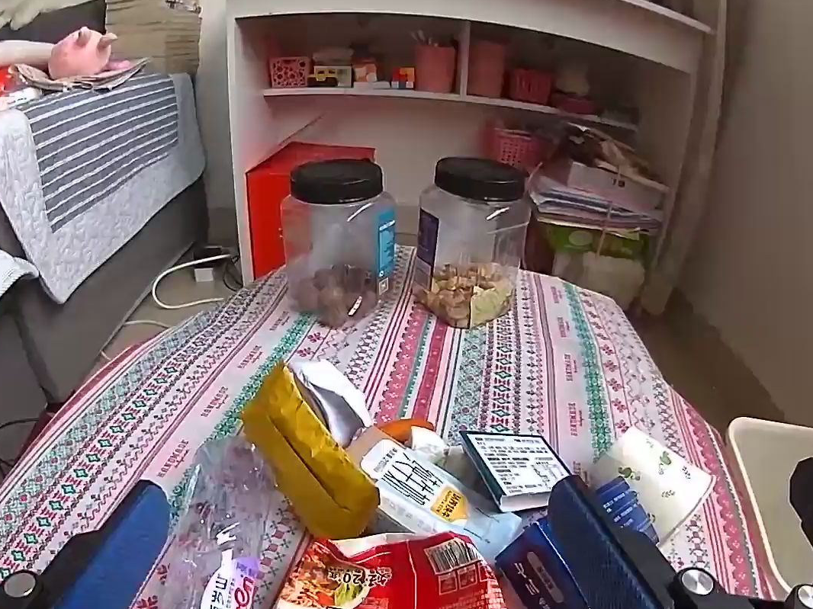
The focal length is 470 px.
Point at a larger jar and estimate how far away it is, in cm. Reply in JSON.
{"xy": [476, 209], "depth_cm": 42.5}
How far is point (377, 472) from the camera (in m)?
0.277
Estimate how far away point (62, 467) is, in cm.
32.1
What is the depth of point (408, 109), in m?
1.153
